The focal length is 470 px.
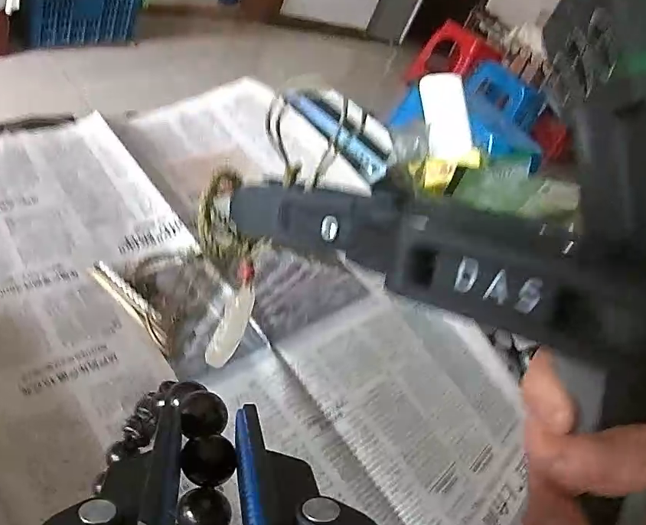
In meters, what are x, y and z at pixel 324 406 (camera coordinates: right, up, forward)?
(0.003, -0.089, 0.286)

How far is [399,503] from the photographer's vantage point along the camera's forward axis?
26.0 centimetres

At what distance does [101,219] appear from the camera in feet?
1.034

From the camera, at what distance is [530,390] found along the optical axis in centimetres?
14.6

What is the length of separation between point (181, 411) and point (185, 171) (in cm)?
31.6

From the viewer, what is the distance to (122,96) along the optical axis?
129.2 centimetres

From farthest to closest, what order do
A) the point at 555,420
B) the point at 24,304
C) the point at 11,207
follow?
the point at 11,207
the point at 24,304
the point at 555,420

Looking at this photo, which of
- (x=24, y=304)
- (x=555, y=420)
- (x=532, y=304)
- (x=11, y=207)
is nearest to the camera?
(x=532, y=304)

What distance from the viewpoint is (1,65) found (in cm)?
117.5

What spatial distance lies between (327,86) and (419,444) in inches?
77.02

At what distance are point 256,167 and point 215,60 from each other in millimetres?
1550

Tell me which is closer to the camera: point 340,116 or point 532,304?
point 532,304

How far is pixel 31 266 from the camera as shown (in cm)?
25.8

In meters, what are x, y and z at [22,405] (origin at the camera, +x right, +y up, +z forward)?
(-0.152, -0.073, 0.198)

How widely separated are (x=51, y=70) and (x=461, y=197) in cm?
139.6

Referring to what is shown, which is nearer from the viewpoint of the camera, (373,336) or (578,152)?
(578,152)

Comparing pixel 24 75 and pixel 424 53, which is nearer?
pixel 24 75

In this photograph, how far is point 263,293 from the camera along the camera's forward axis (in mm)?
332

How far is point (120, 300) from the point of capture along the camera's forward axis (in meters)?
0.274

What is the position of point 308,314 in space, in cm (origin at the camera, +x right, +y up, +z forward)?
(-1.0, -3.7, 33.7)

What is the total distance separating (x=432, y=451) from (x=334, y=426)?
77 mm

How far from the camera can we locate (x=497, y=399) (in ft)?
1.212

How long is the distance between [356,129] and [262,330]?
29.3 centimetres
